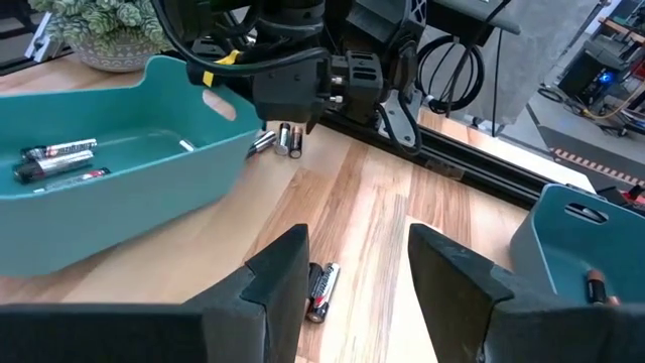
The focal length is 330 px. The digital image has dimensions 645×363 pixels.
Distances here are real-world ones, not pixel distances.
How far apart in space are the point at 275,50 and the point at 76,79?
0.270 meters

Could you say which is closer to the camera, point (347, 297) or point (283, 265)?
point (283, 265)

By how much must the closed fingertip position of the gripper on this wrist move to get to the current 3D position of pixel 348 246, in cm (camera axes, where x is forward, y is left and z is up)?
(19.7, -1.0, -4.1)

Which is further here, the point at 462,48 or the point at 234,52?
the point at 462,48

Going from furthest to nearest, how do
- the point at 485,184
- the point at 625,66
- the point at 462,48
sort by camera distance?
1. the point at 625,66
2. the point at 462,48
3. the point at 485,184

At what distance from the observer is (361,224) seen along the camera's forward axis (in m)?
0.331

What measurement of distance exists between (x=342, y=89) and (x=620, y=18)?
5072 mm

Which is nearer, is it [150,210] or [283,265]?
[283,265]

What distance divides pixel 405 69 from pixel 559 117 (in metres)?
3.830

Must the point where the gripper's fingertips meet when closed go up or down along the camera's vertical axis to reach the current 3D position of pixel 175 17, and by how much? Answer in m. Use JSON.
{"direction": "up", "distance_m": 0.120}

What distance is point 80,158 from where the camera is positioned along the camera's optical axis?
276 millimetres

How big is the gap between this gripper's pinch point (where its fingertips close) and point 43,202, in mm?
172

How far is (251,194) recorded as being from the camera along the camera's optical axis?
1.046 feet

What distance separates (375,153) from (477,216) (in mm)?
147

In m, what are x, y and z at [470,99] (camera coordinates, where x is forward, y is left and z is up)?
(1.136, -0.503, 0.295)

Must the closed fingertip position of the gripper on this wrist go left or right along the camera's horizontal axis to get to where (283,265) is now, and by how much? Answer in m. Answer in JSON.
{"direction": "left", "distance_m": 0.020}

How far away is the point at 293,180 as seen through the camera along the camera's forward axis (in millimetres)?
350

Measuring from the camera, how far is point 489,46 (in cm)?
178.3

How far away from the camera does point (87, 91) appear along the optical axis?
27.6 centimetres

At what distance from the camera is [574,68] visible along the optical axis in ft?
11.977

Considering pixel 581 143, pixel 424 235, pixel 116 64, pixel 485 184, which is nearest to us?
pixel 424 235

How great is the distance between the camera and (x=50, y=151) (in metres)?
0.266

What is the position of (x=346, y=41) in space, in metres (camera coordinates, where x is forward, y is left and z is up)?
(0.374, -0.023, 0.163)

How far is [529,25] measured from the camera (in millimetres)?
1674

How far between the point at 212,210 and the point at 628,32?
5035 millimetres

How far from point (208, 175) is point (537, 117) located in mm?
3699

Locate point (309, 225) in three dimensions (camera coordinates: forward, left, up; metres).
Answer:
(0.312, 0.016, -0.040)
